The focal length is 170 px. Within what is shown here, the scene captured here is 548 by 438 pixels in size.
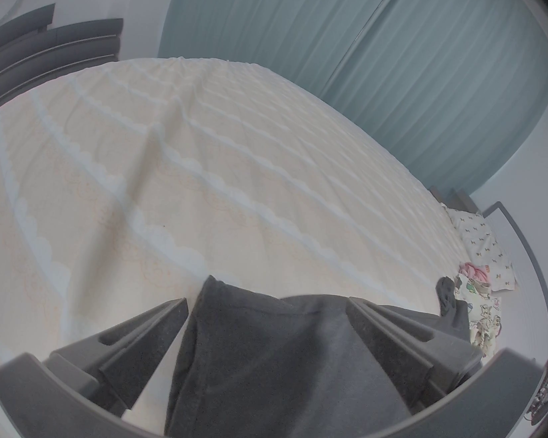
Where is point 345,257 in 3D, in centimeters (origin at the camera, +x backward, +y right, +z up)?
(-18.5, 8.0, -4.4)

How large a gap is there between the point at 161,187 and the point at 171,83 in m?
0.292

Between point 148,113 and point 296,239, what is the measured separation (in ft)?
0.828

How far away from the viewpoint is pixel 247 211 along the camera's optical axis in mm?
158

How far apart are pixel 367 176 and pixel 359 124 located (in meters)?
1.163

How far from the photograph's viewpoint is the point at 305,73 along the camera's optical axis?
1.089m

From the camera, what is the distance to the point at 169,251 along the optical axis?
4.18 inches

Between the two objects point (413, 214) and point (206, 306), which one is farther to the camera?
point (413, 214)

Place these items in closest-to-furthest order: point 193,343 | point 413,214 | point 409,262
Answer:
point 193,343 < point 409,262 < point 413,214

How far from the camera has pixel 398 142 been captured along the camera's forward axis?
3.895ft

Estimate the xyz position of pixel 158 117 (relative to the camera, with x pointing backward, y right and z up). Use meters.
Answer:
(-0.164, -0.139, 0.123)

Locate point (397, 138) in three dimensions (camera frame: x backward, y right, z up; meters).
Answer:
(-1.169, 1.018, 0.659)

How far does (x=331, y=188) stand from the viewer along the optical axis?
25.7 cm

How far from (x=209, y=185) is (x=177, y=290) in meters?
0.097

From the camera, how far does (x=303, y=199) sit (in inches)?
8.14

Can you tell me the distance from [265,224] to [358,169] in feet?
1.064

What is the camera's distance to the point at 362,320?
2.91 inches

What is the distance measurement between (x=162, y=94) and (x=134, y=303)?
0.315m

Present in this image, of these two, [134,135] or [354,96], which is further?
[354,96]

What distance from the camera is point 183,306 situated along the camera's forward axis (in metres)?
0.085

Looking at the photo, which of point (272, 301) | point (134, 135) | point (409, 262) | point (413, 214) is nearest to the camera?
point (272, 301)

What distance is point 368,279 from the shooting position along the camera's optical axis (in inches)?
7.21

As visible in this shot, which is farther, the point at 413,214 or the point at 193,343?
the point at 413,214
